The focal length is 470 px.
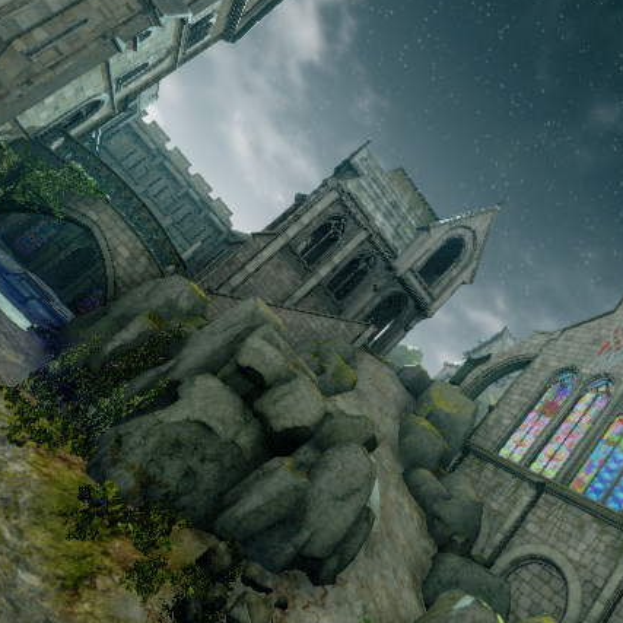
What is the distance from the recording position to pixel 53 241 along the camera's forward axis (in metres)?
37.9

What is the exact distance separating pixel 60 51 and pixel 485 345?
2564 inches

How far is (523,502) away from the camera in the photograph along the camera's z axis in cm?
2145

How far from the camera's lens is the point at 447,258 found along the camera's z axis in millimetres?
36724

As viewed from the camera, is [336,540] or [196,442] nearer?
[336,540]

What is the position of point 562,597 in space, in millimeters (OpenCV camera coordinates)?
(9593, 10798, 17930)

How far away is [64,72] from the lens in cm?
1905

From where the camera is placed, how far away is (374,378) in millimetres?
26165

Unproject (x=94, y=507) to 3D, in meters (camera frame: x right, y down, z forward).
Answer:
(-5.45, 4.90, 12.45)

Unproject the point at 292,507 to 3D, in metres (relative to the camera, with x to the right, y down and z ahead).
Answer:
(-0.50, 5.74, 14.25)

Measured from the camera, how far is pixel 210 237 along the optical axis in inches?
1828

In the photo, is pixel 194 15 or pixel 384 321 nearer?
pixel 194 15

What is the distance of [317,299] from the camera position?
101ft

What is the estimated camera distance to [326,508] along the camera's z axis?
1425 cm

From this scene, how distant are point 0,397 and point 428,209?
30.3 m

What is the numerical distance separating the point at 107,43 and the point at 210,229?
2719 cm

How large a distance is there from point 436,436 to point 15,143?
24.3 meters

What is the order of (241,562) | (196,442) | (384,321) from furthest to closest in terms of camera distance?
(384,321)
(196,442)
(241,562)

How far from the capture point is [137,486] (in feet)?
45.8

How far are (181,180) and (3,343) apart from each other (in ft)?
98.1

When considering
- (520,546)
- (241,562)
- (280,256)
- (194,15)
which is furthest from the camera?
(280,256)

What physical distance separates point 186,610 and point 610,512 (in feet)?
54.6

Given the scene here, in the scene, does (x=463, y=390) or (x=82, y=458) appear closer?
(x=82, y=458)
